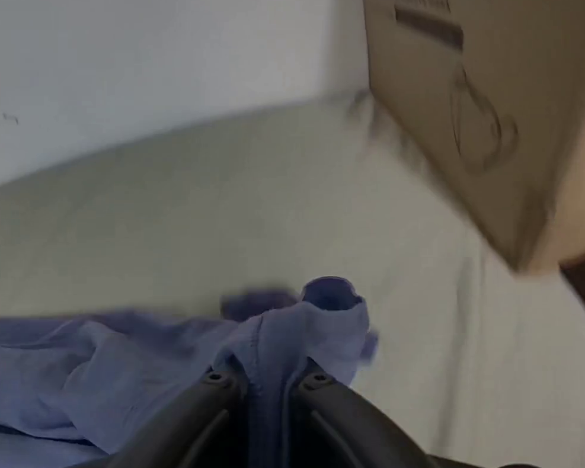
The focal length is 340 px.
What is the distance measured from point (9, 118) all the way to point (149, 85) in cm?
42.2

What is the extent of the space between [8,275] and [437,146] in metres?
0.740

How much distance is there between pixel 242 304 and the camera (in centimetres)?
34.8

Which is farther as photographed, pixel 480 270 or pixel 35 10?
pixel 35 10

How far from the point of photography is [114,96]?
68.1 cm

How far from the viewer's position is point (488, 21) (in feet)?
0.899

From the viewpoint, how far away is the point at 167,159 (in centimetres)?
63.0

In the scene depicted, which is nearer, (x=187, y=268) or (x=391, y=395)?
(x=391, y=395)

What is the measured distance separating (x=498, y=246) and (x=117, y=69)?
2.646 feet

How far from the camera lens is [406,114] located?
580mm

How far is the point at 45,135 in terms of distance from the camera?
0.702 meters

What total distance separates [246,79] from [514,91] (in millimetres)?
592

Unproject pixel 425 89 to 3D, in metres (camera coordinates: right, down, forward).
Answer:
(0.213, -0.225, 0.477)

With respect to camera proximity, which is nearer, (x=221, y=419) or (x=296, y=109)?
(x=221, y=419)

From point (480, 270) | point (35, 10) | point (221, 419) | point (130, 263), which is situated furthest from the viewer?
point (35, 10)

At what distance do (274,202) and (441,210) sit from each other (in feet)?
0.762

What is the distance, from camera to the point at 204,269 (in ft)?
1.312

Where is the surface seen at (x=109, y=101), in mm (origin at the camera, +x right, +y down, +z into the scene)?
(-435, -319, 687)

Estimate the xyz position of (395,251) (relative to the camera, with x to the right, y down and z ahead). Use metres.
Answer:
(0.119, 0.021, 0.382)

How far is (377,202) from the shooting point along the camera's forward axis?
0.450 m

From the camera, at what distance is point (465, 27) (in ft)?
1.045

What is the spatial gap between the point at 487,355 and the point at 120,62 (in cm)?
84.1

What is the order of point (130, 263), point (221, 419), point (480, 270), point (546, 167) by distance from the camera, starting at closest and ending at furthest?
point (221, 419) → point (546, 167) → point (480, 270) → point (130, 263)
